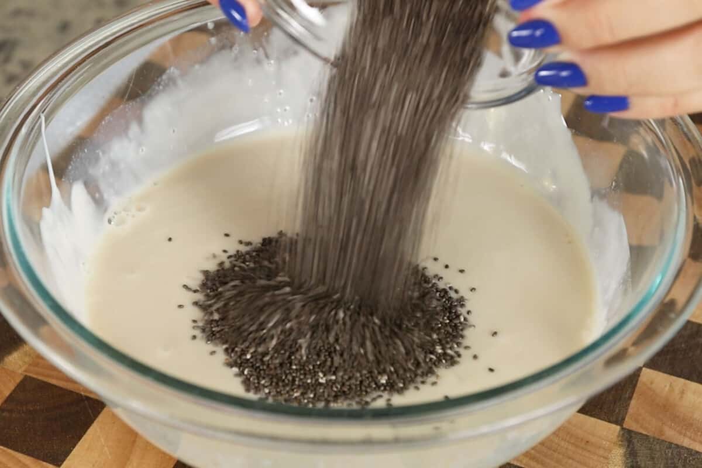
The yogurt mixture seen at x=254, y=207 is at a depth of 44.8 cm.
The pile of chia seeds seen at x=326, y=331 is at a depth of 37.6 cm.
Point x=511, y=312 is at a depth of 40.2 cm.
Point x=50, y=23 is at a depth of 55.6 cm.
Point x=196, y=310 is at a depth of 39.9 cm.
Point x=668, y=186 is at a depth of 38.3 cm.
